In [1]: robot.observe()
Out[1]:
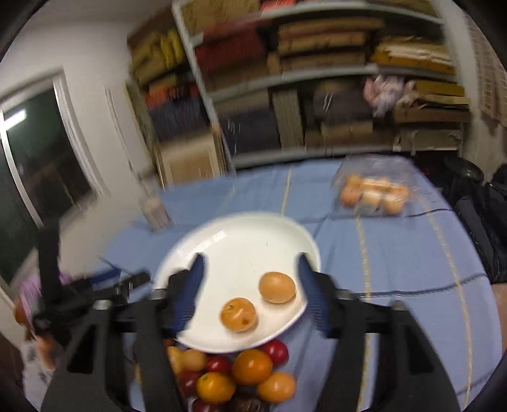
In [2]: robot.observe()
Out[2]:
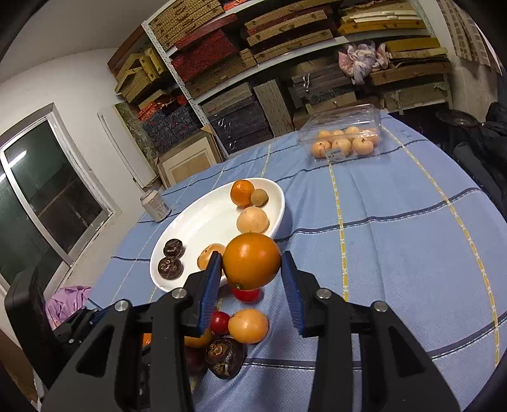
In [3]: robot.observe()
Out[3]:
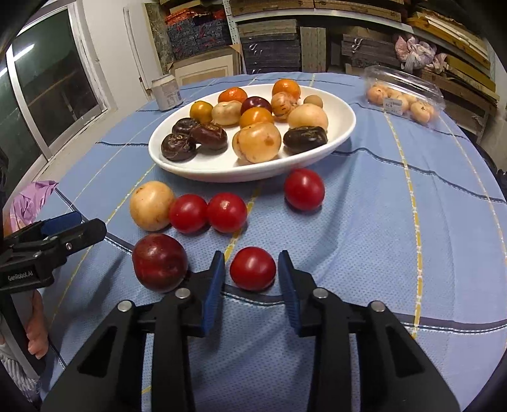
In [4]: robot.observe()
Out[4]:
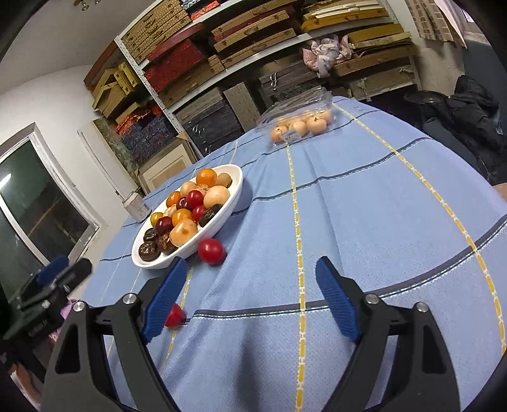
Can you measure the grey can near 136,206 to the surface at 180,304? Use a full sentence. From the grey can near 136,206 to the surface at 180,304 it is 43.0 cm.
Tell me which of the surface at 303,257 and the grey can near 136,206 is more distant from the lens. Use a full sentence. Of the surface at 303,257 and the grey can near 136,206, the one with the larger depth is the grey can near 136,206.
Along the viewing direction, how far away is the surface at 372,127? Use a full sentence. The estimated depth of the surface at 372,127 from the camera is 27.0 cm.
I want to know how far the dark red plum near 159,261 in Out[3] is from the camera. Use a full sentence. From the look of it, the dark red plum near 159,261 in Out[3] is 10.7 cm from the camera.
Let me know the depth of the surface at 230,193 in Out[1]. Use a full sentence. From the lens, the surface at 230,193 in Out[1] is about 53.0 cm away.
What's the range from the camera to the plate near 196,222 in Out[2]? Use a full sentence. The range from the camera to the plate near 196,222 in Out[2] is 39.7 cm.
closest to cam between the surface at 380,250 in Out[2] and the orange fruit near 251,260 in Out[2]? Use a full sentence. Weighing the surface at 380,250 in Out[2] against the orange fruit near 251,260 in Out[2] for camera distance, the nearer is the orange fruit near 251,260 in Out[2].
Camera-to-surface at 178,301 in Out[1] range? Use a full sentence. From the look of it, the surface at 178,301 in Out[1] is 7.5 cm from the camera.
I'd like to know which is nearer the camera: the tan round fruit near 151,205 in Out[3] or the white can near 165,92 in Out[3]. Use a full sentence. In the depth comparison of the tan round fruit near 151,205 in Out[3] and the white can near 165,92 in Out[3], the closer one is the tan round fruit.
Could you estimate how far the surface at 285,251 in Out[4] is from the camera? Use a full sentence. The camera depth at the surface at 285,251 in Out[4] is 19.7 cm.
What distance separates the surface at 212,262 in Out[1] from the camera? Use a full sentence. The estimated depth of the surface at 212,262 in Out[1] from the camera is 32.6 cm.
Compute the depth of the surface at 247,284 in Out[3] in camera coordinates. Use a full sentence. The surface at 247,284 in Out[3] lies at roughly 10.7 cm from the camera.
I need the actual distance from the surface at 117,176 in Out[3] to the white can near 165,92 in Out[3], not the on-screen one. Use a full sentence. Measured point to point, the surface at 117,176 in Out[3] and the white can near 165,92 in Out[3] are 26.0 cm apart.
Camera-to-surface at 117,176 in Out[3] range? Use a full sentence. The distance from the camera to the surface at 117,176 in Out[3] is 24.7 cm.
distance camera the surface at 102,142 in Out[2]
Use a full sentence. The picture puts the surface at 102,142 in Out[2] at a depth of 118.5 cm.
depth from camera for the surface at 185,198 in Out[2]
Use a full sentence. Along the camera's viewing axis, the surface at 185,198 in Out[2] is 58.9 cm out.
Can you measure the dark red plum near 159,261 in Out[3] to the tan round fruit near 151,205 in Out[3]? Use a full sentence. Taking depth into account, the dark red plum near 159,261 in Out[3] and the tan round fruit near 151,205 in Out[3] are 5.6 cm apart.
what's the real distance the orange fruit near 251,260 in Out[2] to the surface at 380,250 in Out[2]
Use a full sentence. The distance separating the orange fruit near 251,260 in Out[2] and the surface at 380,250 in Out[2] is roughly 15.2 cm.
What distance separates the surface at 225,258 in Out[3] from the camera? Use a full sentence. The estimated depth of the surface at 225,258 in Out[3] from the camera is 13.8 cm.
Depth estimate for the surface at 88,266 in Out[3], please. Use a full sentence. The range from the camera to the surface at 88,266 in Out[3] is 14.9 cm.
